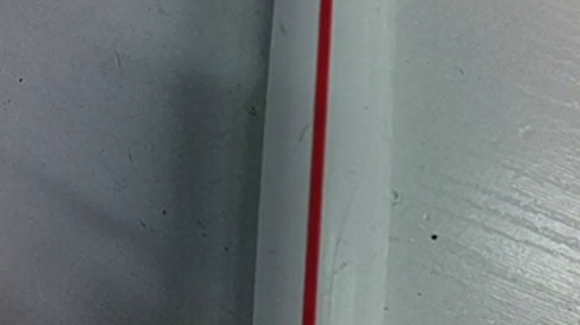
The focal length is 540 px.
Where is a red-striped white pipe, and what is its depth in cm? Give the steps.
Position in the image: (327, 131)
Endpoints: (264, 149), (388, 156)
Span in pixels = √((388 − 264)² + (156 − 149)²) = 124 px
Real span ≈ 2.6 cm
Distance = focal length × real span ÷ span in pixels = 540 × 2.6 ÷ 124 = 11.3 cm
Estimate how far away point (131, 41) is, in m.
0.129
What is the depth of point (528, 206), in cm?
10.7
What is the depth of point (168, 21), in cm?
12.8
